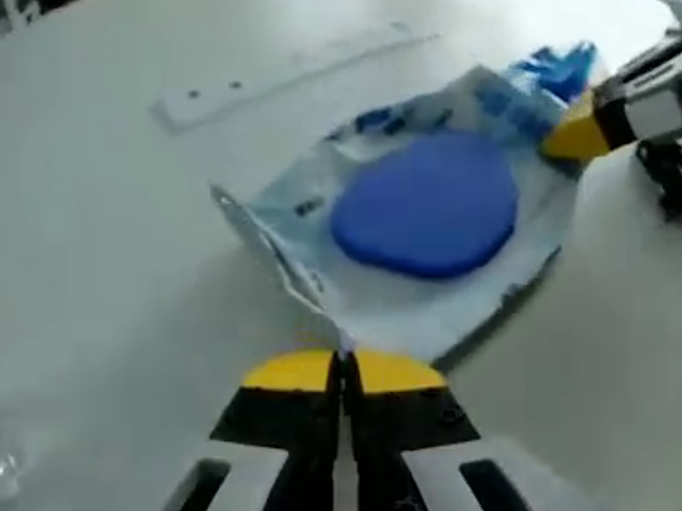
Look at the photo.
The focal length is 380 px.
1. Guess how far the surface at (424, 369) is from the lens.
I'd estimate 9.5 cm.
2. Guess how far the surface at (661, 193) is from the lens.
I'd estimate 21.0 cm.
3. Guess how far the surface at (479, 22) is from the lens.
I'd estimate 36.8 cm.
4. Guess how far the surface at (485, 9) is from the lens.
I'd estimate 40.2 cm.
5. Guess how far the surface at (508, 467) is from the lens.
I'd estimate 6.0 cm.
